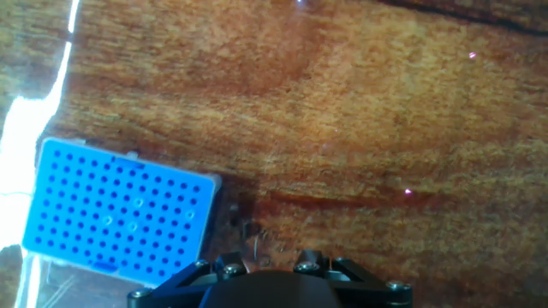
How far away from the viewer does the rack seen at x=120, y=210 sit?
26.7 cm
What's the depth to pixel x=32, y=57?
29.8 cm
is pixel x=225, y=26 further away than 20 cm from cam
yes
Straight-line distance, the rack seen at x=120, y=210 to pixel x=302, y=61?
16.8 cm
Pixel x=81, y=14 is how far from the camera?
29.5 cm
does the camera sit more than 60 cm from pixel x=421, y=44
no
